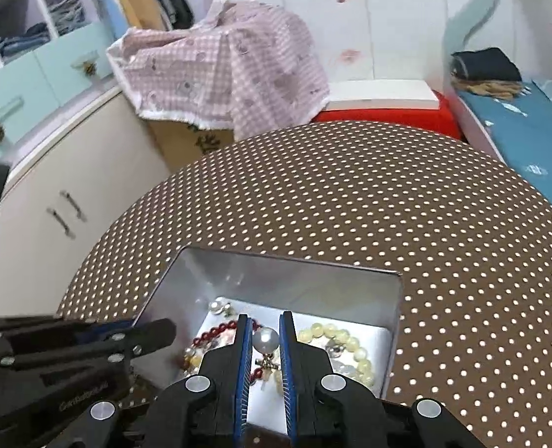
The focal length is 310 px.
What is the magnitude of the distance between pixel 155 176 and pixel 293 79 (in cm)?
67.1

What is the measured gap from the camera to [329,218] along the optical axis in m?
0.291

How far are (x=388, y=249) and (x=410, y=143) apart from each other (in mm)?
184

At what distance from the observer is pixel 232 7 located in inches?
46.69

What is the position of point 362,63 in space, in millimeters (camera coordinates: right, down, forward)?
(449, -843, 1393)

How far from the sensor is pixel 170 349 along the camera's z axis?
7.47 inches

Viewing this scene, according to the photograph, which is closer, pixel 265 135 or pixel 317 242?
pixel 317 242

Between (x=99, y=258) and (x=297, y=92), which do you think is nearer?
(x=99, y=258)

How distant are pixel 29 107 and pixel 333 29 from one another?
1.356 meters

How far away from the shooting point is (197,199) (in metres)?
0.366

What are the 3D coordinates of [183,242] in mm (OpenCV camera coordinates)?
(-98, 18, 313)

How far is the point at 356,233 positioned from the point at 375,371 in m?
0.130

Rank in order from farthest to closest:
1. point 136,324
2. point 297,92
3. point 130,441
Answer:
point 297,92, point 136,324, point 130,441

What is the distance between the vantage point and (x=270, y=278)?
0.195 m

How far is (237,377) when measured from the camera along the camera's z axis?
78 mm

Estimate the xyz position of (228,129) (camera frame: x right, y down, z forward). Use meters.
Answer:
(-0.148, -0.303, 0.934)

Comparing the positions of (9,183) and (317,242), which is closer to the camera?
(317,242)

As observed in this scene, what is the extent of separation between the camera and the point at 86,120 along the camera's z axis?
80.2 cm

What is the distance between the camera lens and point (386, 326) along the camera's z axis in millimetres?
190

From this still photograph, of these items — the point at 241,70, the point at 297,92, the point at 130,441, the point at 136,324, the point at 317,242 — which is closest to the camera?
the point at 130,441

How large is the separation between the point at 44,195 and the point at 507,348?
3.174ft

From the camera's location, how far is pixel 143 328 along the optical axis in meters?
0.156

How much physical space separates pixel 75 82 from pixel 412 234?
111.8cm
